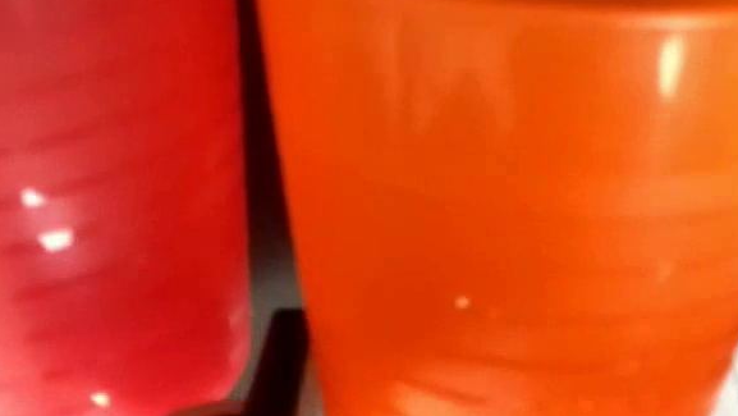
[INFO] the orange cup at (550,220) / the pink cup at (15,169) distance: 2.6 inches
[INFO] pixel (322,39) observed depth: 4.1 inches
[INFO] depth order the orange cup at (550,220) vs pixel (298,246) - farther: pixel (298,246)
[INFO] distance between pixel (322,39) and pixel (729,172): 1.8 inches
[INFO] viewer distance to pixel (647,183): 3.9 inches
